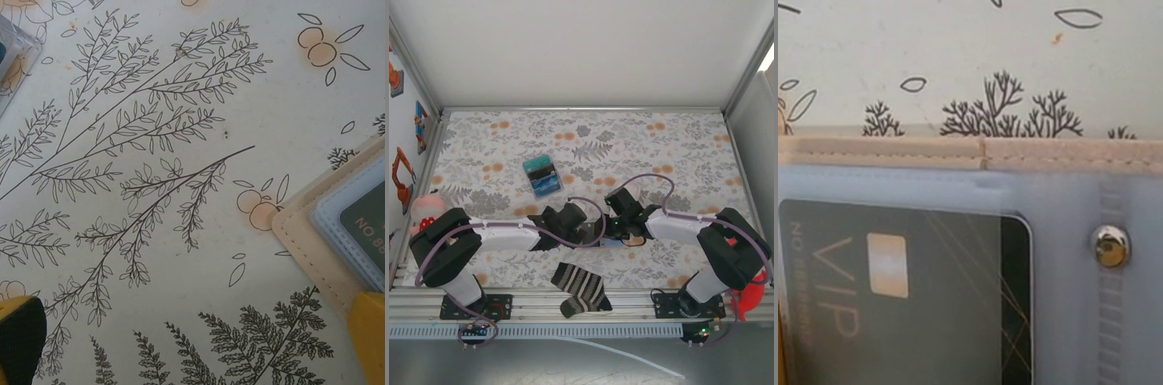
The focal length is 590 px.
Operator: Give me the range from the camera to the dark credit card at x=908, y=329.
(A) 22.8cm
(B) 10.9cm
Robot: B
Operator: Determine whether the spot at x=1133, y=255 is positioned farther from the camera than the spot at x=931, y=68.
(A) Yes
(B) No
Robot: B
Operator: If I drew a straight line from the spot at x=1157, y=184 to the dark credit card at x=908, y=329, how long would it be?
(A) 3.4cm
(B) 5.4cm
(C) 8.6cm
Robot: B
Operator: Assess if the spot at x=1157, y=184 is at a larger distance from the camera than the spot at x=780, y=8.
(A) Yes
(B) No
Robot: B
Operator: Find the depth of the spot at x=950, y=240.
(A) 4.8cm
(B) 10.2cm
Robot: B
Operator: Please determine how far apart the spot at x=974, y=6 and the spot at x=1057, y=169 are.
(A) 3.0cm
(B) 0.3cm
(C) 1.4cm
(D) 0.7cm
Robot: A
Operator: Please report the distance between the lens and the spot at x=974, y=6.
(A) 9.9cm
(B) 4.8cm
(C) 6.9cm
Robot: A
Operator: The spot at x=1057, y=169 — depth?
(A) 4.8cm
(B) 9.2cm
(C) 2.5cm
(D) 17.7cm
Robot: B
